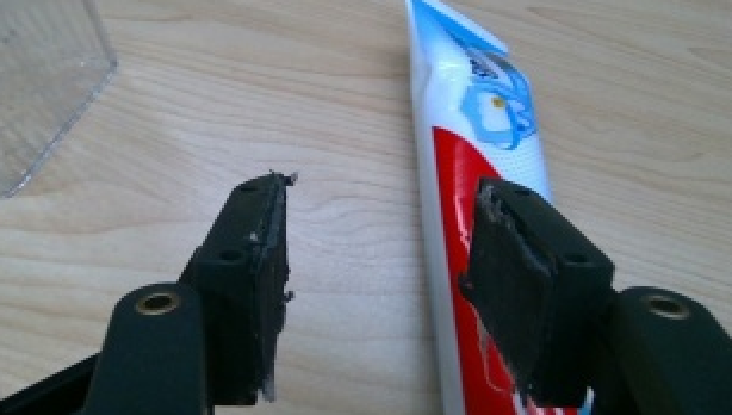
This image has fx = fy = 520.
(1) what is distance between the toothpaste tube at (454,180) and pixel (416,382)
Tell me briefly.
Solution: Around 6.7 cm.
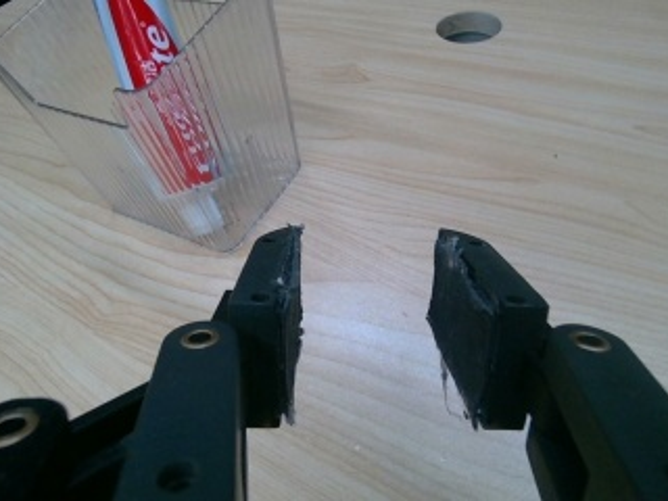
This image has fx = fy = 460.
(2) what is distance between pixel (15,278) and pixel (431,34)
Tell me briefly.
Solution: Around 33.5 cm.
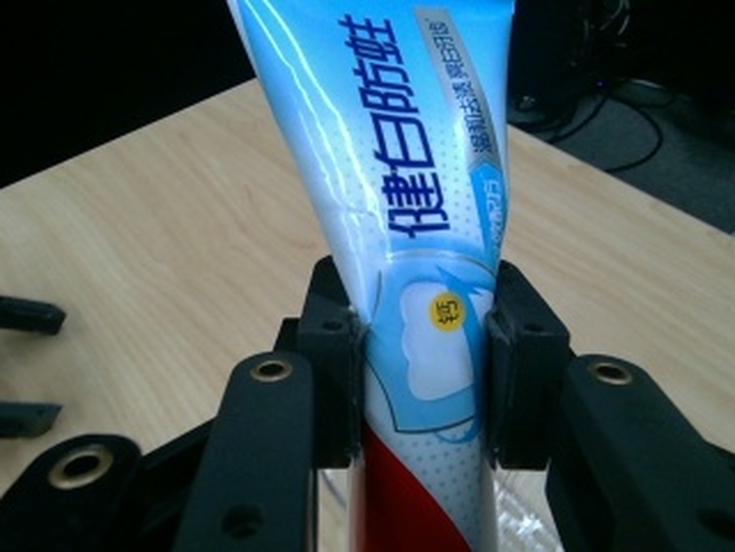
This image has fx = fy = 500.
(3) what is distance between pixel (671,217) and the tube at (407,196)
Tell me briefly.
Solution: Around 38.0 cm.
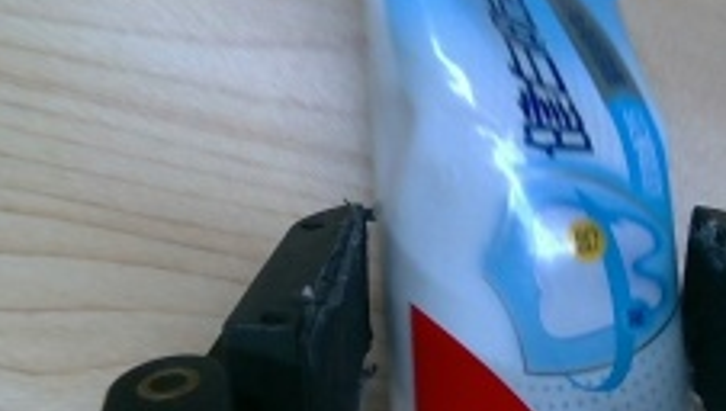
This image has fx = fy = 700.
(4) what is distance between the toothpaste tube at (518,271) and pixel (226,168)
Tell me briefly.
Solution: Around 6.8 cm.
